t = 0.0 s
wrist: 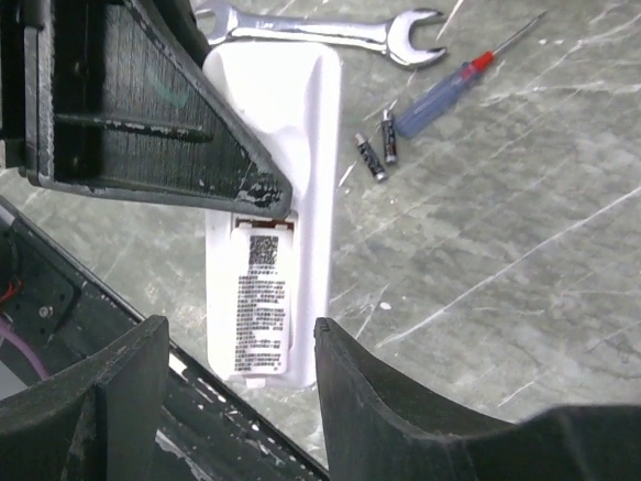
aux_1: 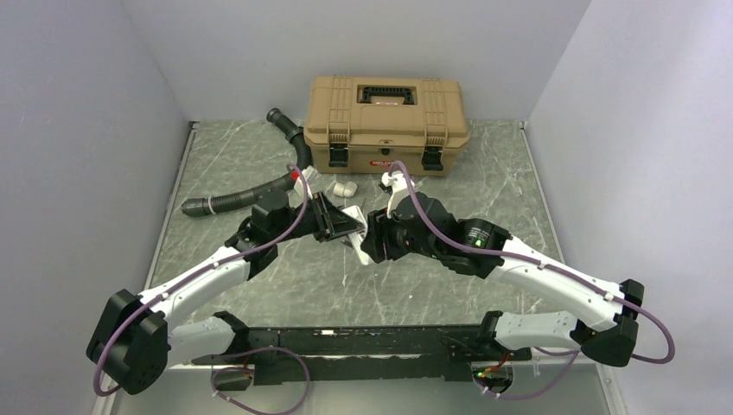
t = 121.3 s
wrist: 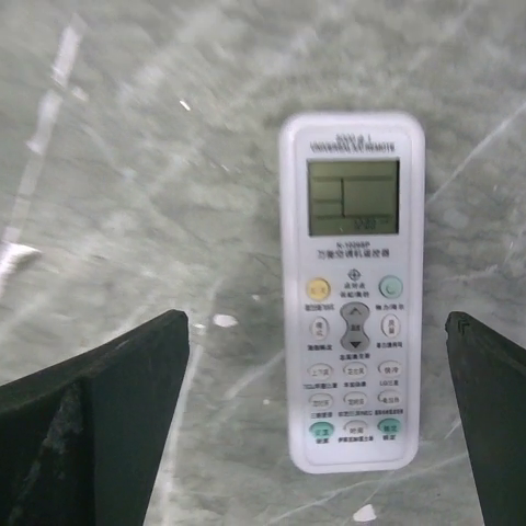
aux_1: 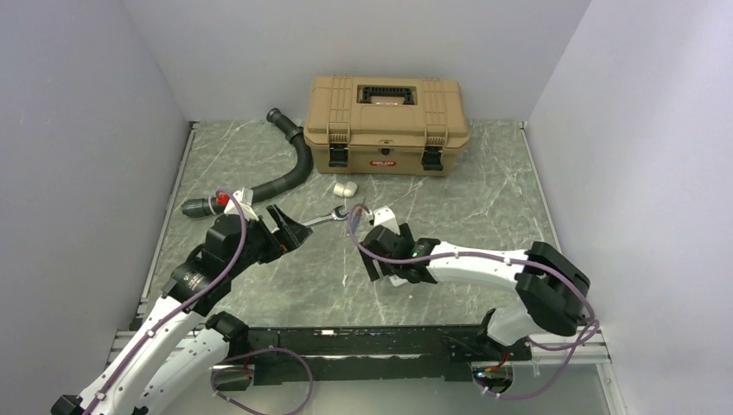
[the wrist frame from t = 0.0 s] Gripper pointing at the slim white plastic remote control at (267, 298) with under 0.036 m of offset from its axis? yes
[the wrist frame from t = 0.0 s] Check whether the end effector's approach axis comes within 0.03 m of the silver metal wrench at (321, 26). no
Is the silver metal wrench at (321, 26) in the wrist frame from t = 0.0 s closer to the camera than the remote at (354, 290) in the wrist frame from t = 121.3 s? no
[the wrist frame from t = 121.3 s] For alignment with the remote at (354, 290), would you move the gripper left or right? right
